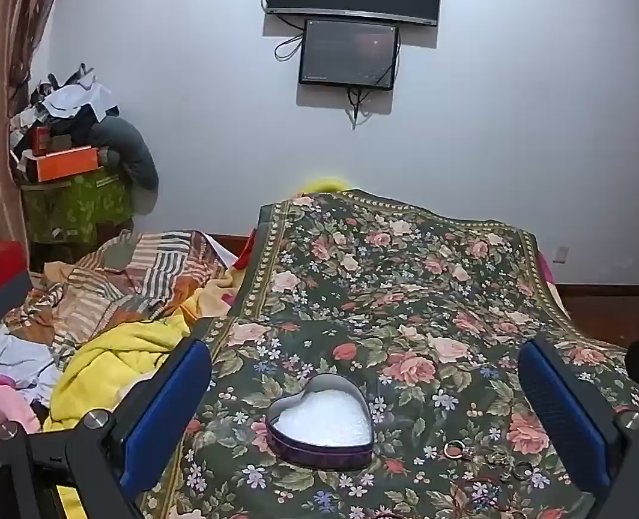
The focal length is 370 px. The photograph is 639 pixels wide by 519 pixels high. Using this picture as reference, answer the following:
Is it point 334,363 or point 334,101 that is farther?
point 334,101

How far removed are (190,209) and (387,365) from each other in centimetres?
154.1

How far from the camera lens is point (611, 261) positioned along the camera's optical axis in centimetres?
165.4

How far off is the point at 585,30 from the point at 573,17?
9.5 centimetres

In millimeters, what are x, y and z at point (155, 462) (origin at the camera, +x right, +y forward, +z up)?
(-42, 74, -50)

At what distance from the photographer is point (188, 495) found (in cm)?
26.7

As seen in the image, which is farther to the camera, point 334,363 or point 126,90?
point 126,90

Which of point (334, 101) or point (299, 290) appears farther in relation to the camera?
point (334, 101)

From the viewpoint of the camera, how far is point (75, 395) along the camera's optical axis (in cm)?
39.6

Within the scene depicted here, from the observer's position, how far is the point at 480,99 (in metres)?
1.406

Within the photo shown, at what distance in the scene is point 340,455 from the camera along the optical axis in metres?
0.284

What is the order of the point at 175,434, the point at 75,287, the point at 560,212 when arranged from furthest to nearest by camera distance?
1. the point at 560,212
2. the point at 75,287
3. the point at 175,434

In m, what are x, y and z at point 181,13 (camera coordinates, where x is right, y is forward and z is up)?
(-0.680, 1.346, 1.110)

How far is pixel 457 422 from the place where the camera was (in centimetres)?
33.6

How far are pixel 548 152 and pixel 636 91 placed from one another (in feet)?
2.315

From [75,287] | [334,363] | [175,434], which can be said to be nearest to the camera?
[175,434]

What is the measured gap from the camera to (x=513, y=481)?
0.881 ft

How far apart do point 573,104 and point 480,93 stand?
51.0 cm

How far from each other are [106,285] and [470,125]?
4.976 feet

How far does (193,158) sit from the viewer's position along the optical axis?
1618 mm

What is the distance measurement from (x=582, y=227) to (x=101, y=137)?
7.763 feet

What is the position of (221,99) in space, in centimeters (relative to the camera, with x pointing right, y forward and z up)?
(-45.3, 150.2, 70.3)

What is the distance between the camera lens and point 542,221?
1.606m
